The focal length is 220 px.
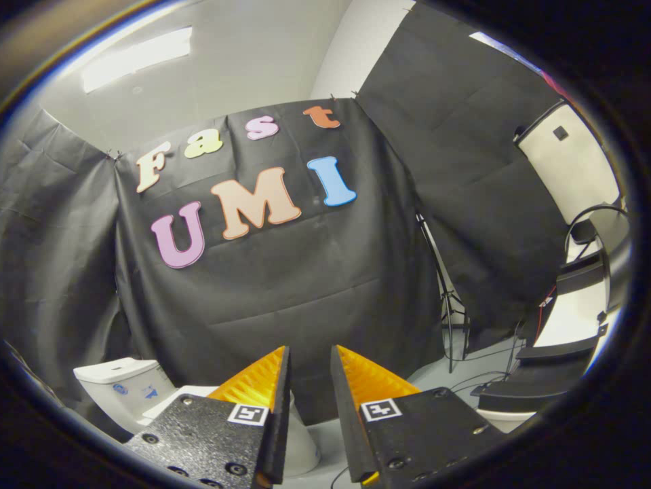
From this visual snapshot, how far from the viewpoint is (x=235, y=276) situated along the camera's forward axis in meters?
0.80

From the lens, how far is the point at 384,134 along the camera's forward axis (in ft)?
3.62

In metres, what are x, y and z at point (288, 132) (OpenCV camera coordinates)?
(-0.191, -0.706, 1.033)

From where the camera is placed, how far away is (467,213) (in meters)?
0.81

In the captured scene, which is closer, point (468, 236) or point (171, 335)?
point (171, 335)

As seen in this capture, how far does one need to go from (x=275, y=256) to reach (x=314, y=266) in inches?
6.27

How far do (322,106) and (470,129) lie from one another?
91.5 cm

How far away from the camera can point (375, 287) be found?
33.69 inches

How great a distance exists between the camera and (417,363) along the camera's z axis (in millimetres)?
872

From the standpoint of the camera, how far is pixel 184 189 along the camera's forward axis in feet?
2.87

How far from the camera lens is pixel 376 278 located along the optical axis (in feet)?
2.84

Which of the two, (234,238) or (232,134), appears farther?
(232,134)

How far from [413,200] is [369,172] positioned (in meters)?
0.27

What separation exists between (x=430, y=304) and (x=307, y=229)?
0.71m

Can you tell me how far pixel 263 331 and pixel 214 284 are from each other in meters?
0.29

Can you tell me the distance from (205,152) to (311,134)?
1.914 ft

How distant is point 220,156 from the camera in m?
0.94

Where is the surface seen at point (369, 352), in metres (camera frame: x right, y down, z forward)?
(0.190, 0.515, 0.795)

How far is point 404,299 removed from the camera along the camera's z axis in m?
0.89

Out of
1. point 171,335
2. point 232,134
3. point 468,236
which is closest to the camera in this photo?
point 171,335

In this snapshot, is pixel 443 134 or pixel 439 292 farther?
pixel 439 292

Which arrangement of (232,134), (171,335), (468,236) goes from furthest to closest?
(232,134)
(468,236)
(171,335)

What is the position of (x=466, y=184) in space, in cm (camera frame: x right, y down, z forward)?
(63.1, -30.8, 78.8)
